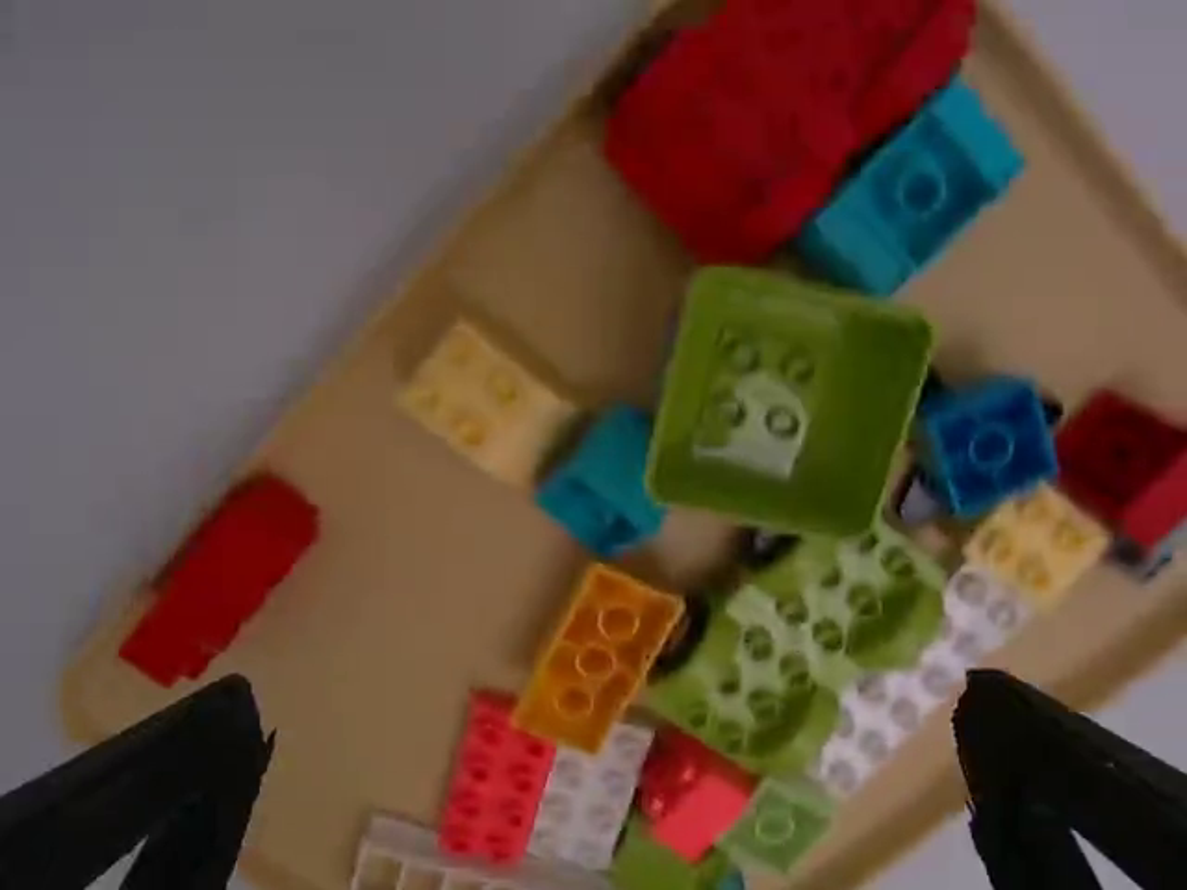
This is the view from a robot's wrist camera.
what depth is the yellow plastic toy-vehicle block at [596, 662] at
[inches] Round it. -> 9
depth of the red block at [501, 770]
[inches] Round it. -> 10
